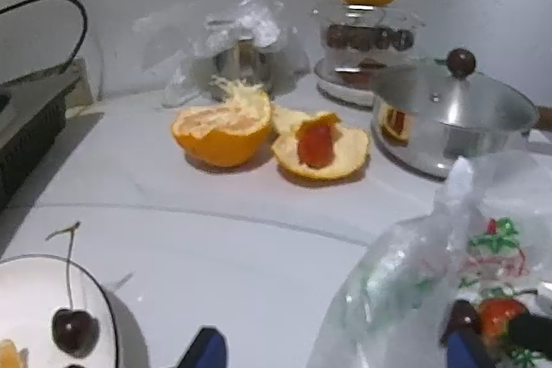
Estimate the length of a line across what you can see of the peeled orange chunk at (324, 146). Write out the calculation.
True span ~ 8.4 cm
Opposite edges: (272, 146), (368, 146)
Span in the image = 368 - 272 = 96 px
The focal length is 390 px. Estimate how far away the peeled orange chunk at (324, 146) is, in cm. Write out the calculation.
Distance from the camera = focal length * true span / span in the image = 390 * 8.4 / 96 = 34.1 cm
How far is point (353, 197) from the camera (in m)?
0.32
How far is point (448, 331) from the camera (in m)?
0.20
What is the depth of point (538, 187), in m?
0.23
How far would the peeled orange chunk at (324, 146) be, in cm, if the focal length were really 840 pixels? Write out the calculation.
Distance from the camera = focal length * true span / span in the image = 840 * 8.4 / 96 = 73.5 cm
